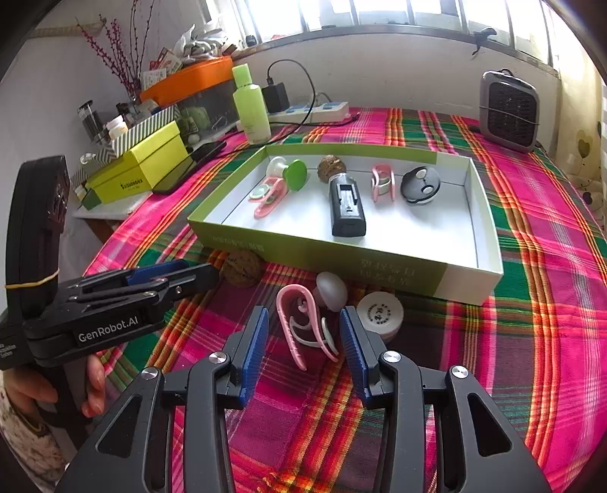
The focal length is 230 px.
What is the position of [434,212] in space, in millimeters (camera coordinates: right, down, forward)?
(120, -38, 184)

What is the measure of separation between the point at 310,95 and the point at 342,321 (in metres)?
0.638

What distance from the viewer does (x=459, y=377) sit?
60 millimetres

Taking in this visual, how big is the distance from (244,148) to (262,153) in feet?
0.466

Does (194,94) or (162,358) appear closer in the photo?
(162,358)

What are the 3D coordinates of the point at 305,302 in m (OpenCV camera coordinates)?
(0.002, 0.027, 0.133)

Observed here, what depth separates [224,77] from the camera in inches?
18.51

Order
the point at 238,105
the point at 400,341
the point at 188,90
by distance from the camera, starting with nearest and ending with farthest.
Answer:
1. the point at 400,341
2. the point at 238,105
3. the point at 188,90

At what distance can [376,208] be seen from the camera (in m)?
0.202

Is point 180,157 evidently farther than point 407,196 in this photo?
Yes

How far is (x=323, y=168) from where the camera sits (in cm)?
22.6

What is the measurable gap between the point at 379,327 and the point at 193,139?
0.644m

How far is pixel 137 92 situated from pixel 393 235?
90.3cm

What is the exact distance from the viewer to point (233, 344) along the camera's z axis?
0.088m

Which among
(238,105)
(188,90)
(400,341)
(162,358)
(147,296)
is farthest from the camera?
(188,90)

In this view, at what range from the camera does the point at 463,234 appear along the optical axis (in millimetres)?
160

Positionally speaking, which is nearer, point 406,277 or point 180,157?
point 406,277

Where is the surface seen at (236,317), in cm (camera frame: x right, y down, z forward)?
(-4.6, 4.5, 15.9)

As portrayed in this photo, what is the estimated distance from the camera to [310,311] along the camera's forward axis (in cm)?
12.6

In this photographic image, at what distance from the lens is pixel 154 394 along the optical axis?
5.4cm

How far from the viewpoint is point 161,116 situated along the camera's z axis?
39.3 cm

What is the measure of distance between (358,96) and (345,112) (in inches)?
6.57

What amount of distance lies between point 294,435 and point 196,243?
0.198 m
